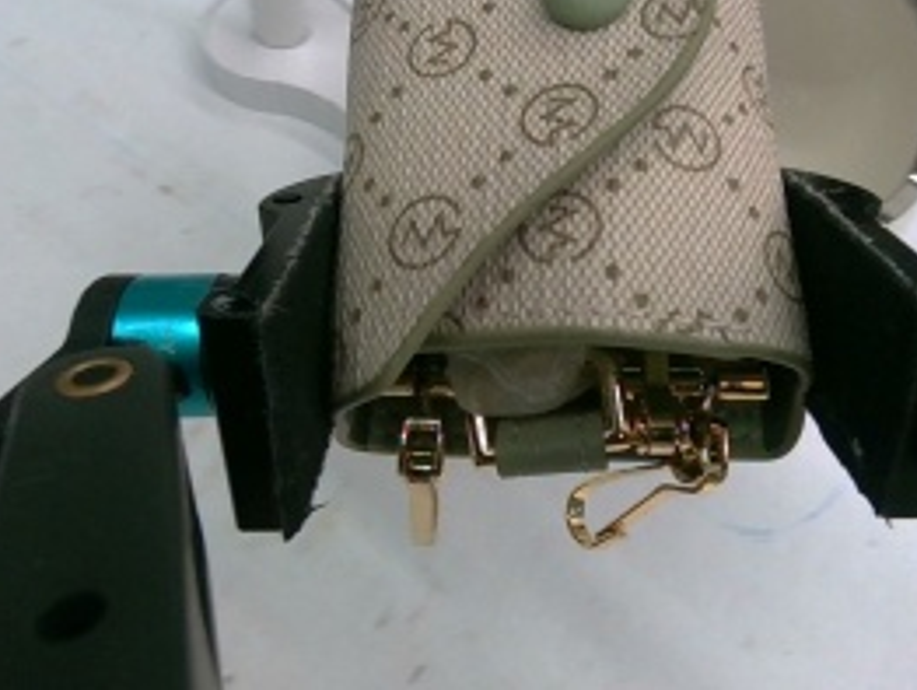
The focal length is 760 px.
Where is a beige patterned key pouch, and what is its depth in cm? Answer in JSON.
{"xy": [565, 225], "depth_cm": 8.8}
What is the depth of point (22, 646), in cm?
4.5
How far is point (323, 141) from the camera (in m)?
0.27
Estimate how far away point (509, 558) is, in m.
0.20
